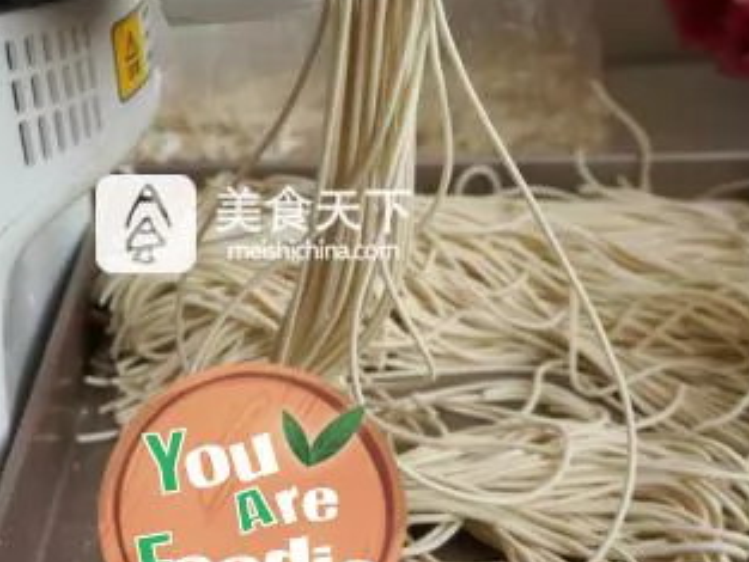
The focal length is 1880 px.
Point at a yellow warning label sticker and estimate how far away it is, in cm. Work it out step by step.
Position in the image: (130, 56)
Edge pixels: (125, 101), (130, 13)
Size in pixels = √((130 − 125)² + (101 − 13)²) = 88 px
True size ≈ 2.5 cm
Distance = focal length × true size / size in pixels = 1880 × 2.5 / 88 = 53.4 cm
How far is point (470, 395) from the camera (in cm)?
55.1
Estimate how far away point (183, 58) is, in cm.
73.1
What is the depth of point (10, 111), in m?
0.479
